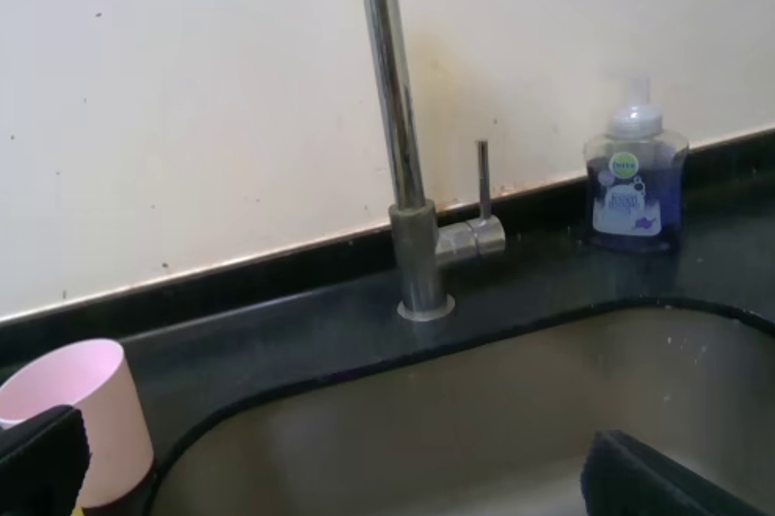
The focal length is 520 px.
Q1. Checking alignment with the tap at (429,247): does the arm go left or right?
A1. To reach the tap at (429,247), the hand has to go right.

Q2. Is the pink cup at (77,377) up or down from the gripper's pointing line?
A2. For pointing at the pink cup at (77,377), the required vertical shift in the end effector's frame is down.

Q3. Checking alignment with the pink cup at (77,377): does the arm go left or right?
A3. To reach the pink cup at (77,377), the hand has to go left.

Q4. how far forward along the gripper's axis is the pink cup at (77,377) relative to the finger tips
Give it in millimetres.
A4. The forward distance from the fingertips along the approach axis to the pink cup at (77,377) is 189 millimetres.

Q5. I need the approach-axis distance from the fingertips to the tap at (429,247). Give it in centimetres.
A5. In the gripper's forward direction, the gap from the tips to the tap at (429,247) measures 30.8 centimetres.

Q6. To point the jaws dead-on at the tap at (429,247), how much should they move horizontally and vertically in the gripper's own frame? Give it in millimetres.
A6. The alignment correction needed for the tap at (429,247) in the gripper's own frame is 71 millimetres right and 109 millimetres down.

